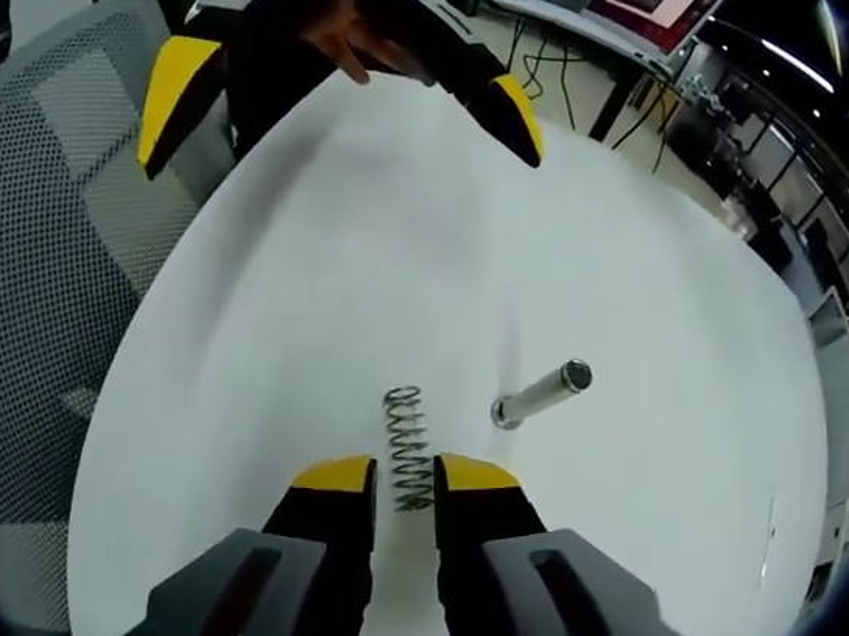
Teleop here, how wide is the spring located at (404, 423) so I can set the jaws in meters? 0.017 m
